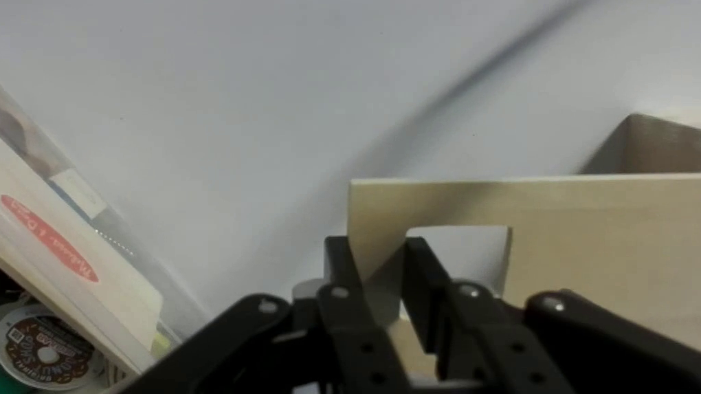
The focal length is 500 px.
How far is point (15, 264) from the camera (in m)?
0.196
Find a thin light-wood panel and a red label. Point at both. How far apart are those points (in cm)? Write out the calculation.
Thin light-wood panel: at (608, 228), depth ≈ 16.2 cm
Red label: at (52, 238), depth ≈ 22.5 cm
Offset in the image plane ≈ 20.8 cm
Depth offset = 22.5 − 16.2 = 6.3 cm
Distance = √(offset in the image plane² + depth offset²) = √(20.8² + 6.3²) = 21.7 cm
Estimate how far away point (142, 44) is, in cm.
26.4
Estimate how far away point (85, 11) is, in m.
0.258
